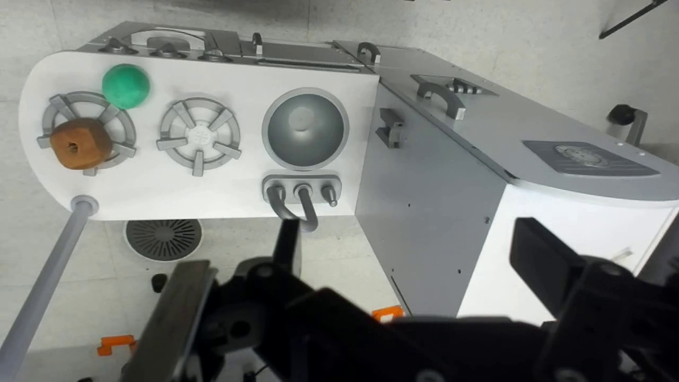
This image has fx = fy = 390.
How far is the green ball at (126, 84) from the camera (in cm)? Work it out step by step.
Physical size: about 6.4 cm
Opposite edges: (109, 102), (141, 70)
Apparent size = sqrt((141 - 109)^2 + (102 - 70)^2) = 45 px
Distance from the camera = focal length * physical size / apparent size = 390 * 6.4 / 45 = 55.5 cm
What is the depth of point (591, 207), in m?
0.37
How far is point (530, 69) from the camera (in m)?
1.24
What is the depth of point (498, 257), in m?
0.39
